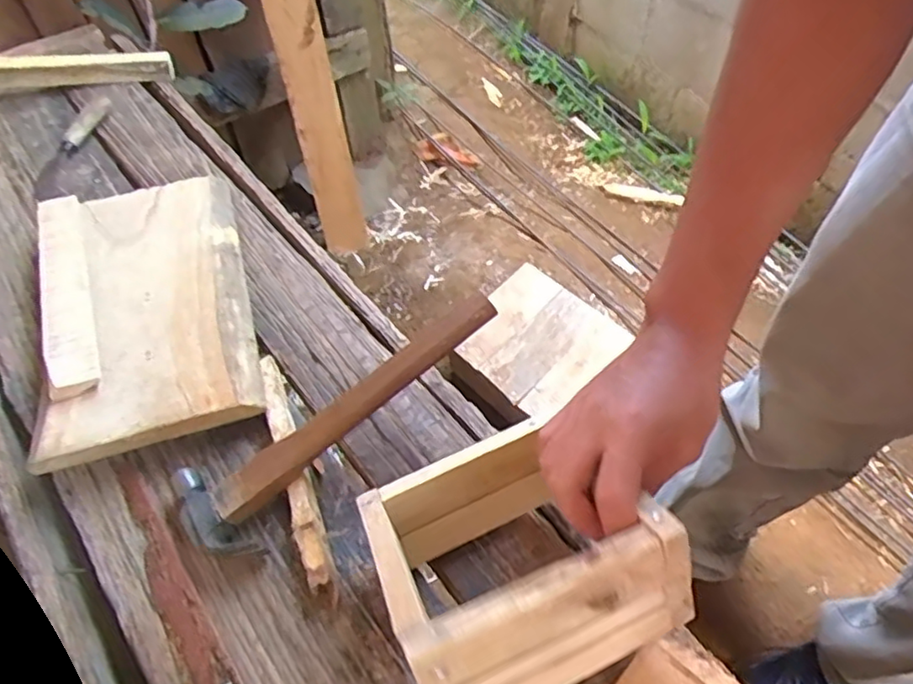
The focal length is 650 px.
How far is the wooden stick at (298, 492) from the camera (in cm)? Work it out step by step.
Edges: (265, 355), (324, 588)
Physical span across the view ≈ 18.6 cm
Apparent span = √((324 − 265)² + (588 − 355)²) = 240 px
Distance = focal length × physical span ÷ apparent span = 650 × 18.6 ÷ 240 = 50.4 cm
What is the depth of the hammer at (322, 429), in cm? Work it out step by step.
Edges: (181, 501), (497, 313)
Physical span across the view ≈ 27.6 cm
Apparent span = √((497 − 181)² + (501 − 313)²) = 368 px
Distance = focal length × physical span ÷ apparent span = 650 × 27.6 ÷ 368 = 48.8 cm
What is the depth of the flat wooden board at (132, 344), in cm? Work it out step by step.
Edges: (138, 189), (138, 449)
Physical span across the view ≈ 24.3 cm
Apparent span = 449 − 189 = 260 px
Distance = focal length × physical span ÷ apparent span = 650 × 24.3 ÷ 260 = 60.8 cm
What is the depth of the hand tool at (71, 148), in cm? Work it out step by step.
Edges: (102, 97), (40, 201)
Physical span across the view ≈ 15.3 cm
Apparent span = √((102 − 40)² + (201 − 97)²) = 121 px
Distance = focal length × physical span ÷ apparent span = 650 × 15.3 ÷ 121 = 82.2 cm
